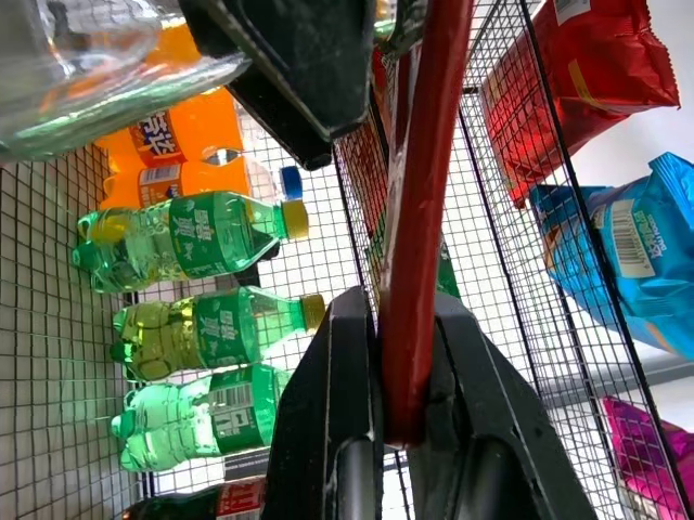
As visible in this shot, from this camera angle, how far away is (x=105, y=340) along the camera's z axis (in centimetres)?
30.2

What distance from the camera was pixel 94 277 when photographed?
0.953 ft

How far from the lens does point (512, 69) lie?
0.36 metres

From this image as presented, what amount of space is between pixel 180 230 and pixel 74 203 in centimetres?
8.2

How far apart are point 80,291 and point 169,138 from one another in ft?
0.47

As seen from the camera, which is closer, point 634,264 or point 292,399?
point 292,399

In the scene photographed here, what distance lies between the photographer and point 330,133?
62mm

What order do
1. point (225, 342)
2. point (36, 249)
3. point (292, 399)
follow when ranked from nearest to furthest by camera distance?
point (292, 399)
point (36, 249)
point (225, 342)

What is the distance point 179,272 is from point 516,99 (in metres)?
0.30

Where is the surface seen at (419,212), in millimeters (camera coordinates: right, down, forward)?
(11, -7, 60)

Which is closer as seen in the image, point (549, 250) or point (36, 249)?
point (36, 249)

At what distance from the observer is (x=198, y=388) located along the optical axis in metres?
0.30

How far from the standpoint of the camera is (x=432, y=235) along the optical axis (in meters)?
0.06

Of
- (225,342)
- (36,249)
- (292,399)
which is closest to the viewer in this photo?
(292,399)

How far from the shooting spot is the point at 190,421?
0.945 ft

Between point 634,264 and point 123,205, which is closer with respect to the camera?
point 634,264

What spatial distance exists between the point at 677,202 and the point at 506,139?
0.600 ft

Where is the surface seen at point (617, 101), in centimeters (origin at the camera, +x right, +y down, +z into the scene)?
(19.2, -11.1, 29.5)

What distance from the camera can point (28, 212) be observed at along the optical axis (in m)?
0.24

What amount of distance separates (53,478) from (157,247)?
0.14 meters

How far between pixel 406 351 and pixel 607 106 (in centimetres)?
32.2

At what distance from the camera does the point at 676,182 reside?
0.22 meters

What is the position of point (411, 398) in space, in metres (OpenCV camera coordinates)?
(0.011, 0.021, 0.066)
